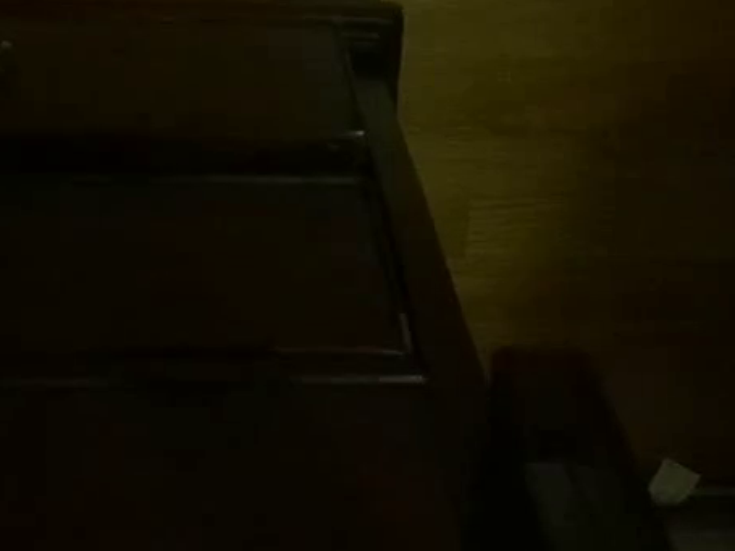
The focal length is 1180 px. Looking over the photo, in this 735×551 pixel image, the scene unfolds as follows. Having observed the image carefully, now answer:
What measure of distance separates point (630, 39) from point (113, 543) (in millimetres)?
716

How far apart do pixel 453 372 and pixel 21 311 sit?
0.529ft

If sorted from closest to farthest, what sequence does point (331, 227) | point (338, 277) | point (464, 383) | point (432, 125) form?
1. point (464, 383)
2. point (338, 277)
3. point (331, 227)
4. point (432, 125)

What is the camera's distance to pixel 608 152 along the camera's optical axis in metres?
0.98

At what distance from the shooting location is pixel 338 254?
496mm

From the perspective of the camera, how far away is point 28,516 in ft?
1.10

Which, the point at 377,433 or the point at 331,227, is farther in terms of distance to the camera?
the point at 331,227

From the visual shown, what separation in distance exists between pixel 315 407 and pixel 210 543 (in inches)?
3.03

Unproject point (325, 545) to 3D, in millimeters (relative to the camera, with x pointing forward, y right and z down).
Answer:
(333, -12, 77)

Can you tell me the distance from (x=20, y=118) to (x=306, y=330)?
0.695 feet

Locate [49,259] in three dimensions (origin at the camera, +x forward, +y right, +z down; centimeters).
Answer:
(47.6, -12.7, -0.6)

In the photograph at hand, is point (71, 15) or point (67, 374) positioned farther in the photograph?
point (71, 15)

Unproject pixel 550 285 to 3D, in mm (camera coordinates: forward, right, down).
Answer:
(1035, 158, 10)

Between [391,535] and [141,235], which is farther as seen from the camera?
[141,235]

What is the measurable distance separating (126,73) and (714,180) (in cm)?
55.6

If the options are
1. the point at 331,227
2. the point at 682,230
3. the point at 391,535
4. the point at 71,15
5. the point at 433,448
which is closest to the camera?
the point at 391,535

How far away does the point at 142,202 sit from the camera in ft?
1.72

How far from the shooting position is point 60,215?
1.677 ft

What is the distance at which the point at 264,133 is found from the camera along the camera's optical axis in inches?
22.59

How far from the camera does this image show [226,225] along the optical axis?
51.2 centimetres

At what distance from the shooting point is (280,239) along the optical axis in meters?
0.50

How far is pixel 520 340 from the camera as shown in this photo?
106.0 centimetres

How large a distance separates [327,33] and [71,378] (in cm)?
36.5
